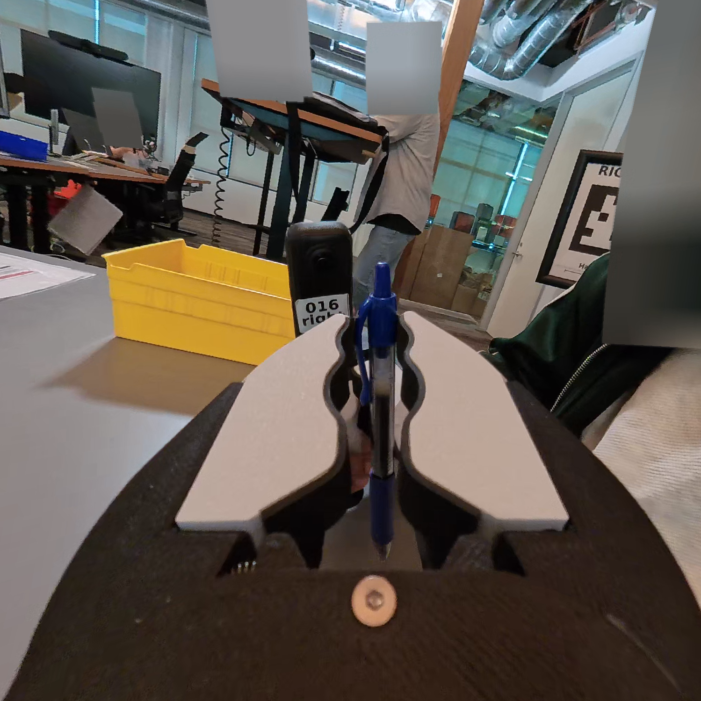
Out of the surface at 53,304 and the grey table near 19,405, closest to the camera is the grey table near 19,405.
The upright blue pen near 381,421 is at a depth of 0.15 meters.
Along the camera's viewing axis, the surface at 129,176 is 3.12 meters out.
